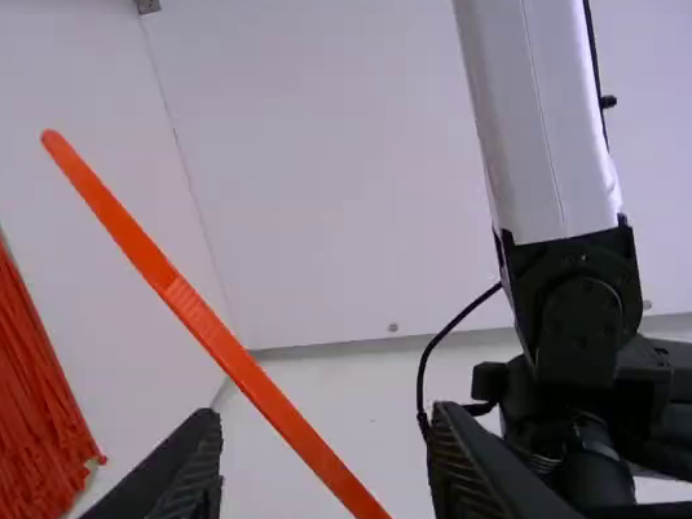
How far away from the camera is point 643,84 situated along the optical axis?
701 mm

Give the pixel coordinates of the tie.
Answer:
(208,331)

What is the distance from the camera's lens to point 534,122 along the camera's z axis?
23.4 centimetres

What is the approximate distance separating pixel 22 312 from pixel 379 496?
47.1 centimetres

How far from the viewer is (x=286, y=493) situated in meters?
0.683

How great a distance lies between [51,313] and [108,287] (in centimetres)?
9.9

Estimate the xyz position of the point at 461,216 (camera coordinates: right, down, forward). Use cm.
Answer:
(18.4, -6.9, 82.2)

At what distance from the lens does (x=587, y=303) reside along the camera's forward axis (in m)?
0.239

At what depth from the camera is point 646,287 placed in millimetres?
823

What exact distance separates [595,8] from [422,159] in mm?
301

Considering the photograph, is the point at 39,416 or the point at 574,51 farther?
the point at 39,416

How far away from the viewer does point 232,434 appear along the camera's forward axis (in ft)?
2.654

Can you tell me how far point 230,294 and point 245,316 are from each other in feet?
0.170

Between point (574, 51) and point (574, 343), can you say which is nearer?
point (574, 51)

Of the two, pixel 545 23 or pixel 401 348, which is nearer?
pixel 545 23

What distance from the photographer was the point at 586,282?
0.782 ft

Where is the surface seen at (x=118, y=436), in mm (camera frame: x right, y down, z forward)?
(-281, 219, 617)

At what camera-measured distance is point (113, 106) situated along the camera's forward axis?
26.24 inches
